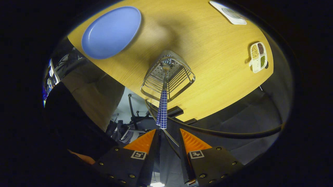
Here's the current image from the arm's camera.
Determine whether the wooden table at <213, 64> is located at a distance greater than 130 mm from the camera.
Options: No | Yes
Yes
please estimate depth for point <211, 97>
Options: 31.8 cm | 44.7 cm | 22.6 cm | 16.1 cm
31.8 cm
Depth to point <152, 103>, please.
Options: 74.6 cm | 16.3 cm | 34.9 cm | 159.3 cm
34.9 cm
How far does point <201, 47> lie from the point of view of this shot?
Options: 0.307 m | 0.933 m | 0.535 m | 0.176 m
0.176 m
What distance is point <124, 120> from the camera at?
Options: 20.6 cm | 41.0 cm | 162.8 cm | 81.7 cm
162.8 cm
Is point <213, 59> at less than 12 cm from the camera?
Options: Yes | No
No
